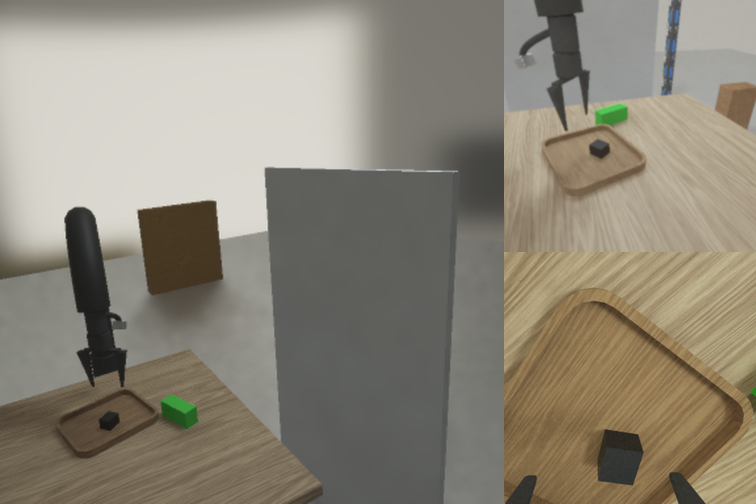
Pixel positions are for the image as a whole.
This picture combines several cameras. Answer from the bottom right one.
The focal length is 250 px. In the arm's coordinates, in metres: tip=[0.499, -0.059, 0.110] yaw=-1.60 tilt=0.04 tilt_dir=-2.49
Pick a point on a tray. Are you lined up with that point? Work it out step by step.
Tray: pixel (597, 397)
Going straight down, the gripper lands at: (599, 407)
Offset right in the picture: about -0.001 m
Offset up in the picture: about 0.010 m
Picture right, in the arm's axes = (cos(yaw), sin(yaw)) = (cos(-1.60), sin(-1.60)) = (-0.029, -1.000)
Picture up, in the arm's axes = (-sin(yaw), cos(yaw)) = (1.000, -0.029)
Move = offset right * picture right + offset up * picture up = -0.001 * (-0.029, -1.000) + 0.010 * (1.000, -0.029) = (0.010, 0.001) m
Target = tip + move = (0.499, -0.059) + (0.010, 0.001) = (0.509, -0.058) m
Distance to move = sqrt(0.010^2 + 0.001^2) = 0.010 m
Lined up (within 0.02 m)? 0.010 < 0.02, so yes
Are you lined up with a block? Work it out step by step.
Block: pixel (619, 457)
Going straight down, the gripper lands at: (599, 407)
Offset right in the picture: about 0.015 m
Offset up in the picture: about -0.034 m
Picture right, in the arm's axes = (cos(yaw), sin(yaw)) = (cos(-1.60), sin(-1.60)) = (-0.029, -1.000)
Picture up, in the arm's axes = (-sin(yaw), cos(yaw)) = (1.000, -0.029)
Move = offset right * picture right + offset up * picture up = 0.015 * (-0.029, -1.000) + (-0.034) * (1.000, -0.029) = (-0.034, -0.014) m
Target = tip + move = (0.499, -0.059) + (-0.034, -0.014) = (0.465, -0.073) m
Distance to move = sqrt((-0.034)^2 + (-0.014)^2) = 0.037 m
Lined up (within 0.02 m)? 0.037 >= 0.02, so no
